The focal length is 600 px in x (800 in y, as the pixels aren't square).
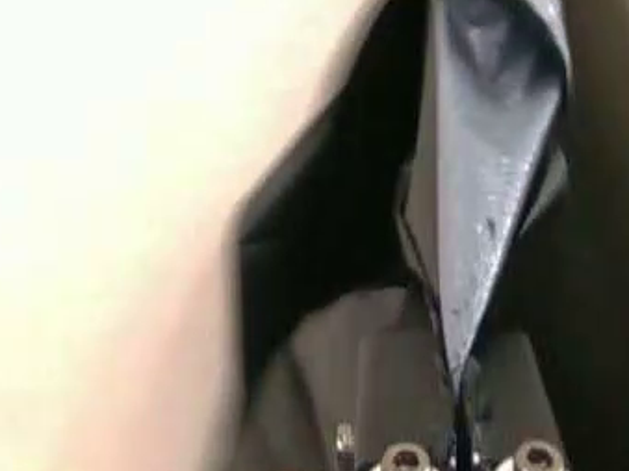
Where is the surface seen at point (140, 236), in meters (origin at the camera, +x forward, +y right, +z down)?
(0.311, -0.085, 0.001)

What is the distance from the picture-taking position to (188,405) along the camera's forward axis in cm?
33.3

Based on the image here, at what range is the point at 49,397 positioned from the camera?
311mm

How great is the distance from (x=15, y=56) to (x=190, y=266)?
0.338 feet

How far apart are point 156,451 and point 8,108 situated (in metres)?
0.15

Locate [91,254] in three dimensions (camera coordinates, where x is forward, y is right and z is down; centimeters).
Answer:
(30.6, -10.7, 0.8)

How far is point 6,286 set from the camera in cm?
29.7

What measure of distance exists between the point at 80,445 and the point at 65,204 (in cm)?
9.5

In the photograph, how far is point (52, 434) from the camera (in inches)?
12.39

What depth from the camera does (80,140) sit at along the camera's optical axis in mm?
296

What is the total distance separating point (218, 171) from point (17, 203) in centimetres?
9.1

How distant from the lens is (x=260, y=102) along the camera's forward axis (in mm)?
317

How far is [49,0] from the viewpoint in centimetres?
28.4

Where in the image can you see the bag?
[487, 141]

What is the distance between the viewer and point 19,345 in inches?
11.95
